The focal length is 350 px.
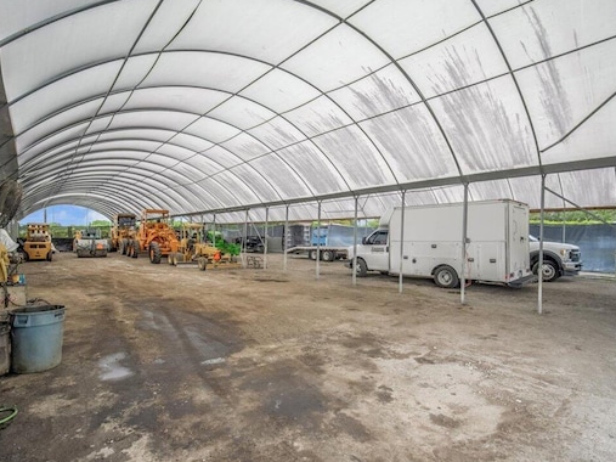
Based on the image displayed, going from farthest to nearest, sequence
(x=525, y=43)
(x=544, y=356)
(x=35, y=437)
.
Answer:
(x=525, y=43) > (x=544, y=356) > (x=35, y=437)

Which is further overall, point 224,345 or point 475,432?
point 224,345

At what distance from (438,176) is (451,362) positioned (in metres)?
6.70

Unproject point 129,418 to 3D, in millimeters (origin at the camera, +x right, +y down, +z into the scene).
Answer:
(-1626, 1711, 3154)

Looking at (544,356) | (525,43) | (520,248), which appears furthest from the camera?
(520,248)

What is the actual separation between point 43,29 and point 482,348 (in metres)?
7.94

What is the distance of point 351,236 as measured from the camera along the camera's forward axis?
1158 inches

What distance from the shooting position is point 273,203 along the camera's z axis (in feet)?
54.2

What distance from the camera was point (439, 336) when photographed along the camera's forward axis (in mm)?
6002

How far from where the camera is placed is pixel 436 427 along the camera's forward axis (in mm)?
3070

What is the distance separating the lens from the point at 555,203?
40.6 feet

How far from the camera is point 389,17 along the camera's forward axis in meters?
6.67

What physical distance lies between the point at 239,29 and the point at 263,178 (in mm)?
9530

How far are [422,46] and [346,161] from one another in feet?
17.4

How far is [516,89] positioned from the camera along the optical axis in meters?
7.28

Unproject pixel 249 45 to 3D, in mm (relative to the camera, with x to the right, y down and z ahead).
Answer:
(-1313, -4180, 7941)

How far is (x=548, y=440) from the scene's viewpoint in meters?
2.88

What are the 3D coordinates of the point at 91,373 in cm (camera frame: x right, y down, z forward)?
(-262, 173, 420)

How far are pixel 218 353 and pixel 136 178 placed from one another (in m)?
24.7

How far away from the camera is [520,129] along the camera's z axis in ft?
25.9

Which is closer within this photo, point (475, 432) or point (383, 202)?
point (475, 432)

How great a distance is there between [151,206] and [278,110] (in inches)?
1039

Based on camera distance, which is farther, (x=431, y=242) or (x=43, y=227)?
(x=43, y=227)
